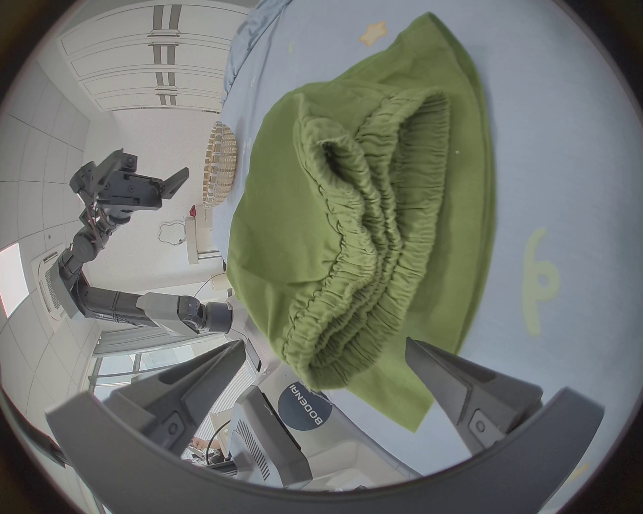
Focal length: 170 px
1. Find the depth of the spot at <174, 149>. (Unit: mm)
2102mm
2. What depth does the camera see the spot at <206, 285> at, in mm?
3312mm
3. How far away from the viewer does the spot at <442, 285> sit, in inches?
3.6in
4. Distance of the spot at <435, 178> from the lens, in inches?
3.0in
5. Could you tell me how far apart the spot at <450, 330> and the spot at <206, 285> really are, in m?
4.144m
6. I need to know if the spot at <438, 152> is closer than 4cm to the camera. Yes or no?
no
